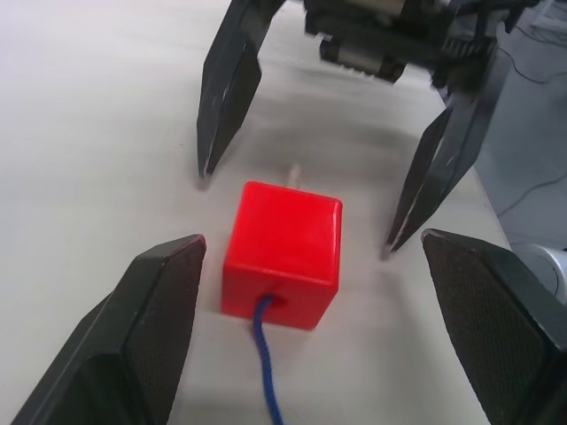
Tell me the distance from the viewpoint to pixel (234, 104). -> About 0.129 meters.
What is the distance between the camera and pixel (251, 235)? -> 0.092 meters or so.
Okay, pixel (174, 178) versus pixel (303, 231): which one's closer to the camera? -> pixel (303, 231)
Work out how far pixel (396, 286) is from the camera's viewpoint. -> About 0.118 meters.
